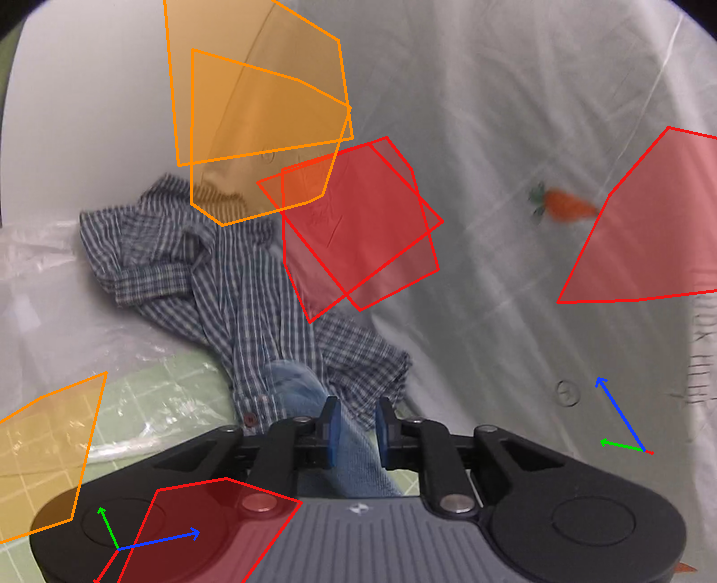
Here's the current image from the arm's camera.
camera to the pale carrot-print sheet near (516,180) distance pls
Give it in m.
0.260 m.
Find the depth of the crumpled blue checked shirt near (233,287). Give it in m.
0.342 m.
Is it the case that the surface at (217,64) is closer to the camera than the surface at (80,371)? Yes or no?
No.
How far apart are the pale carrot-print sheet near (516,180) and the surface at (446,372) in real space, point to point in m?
0.218 m.
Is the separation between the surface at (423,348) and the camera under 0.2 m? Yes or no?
No.
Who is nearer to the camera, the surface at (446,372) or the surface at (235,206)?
The surface at (446,372).
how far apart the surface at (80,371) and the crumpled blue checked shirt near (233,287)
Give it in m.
0.187 m.
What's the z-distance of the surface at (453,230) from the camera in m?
0.317 m.
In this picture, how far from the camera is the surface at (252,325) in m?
0.326 m.
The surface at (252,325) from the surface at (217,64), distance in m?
0.403 m.
